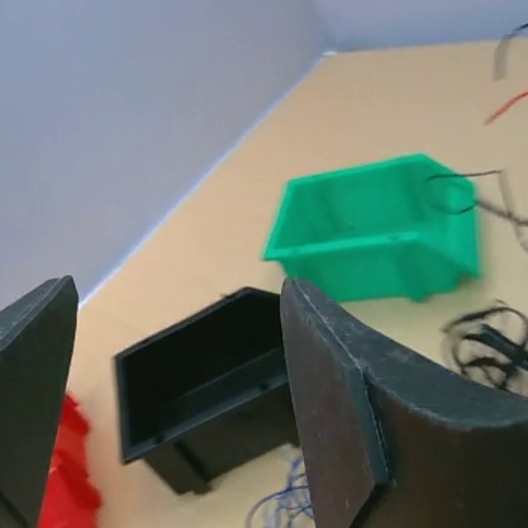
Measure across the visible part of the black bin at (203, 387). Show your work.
Real size ≈ 13.4 cm
Opposite edges: (192, 316), (214, 477)
Apparent size = sqrt((214 - 192)^2 + (477 - 316)^2) = 162 px
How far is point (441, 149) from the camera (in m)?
0.67
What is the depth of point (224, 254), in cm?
70.2
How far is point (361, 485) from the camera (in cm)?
7.7
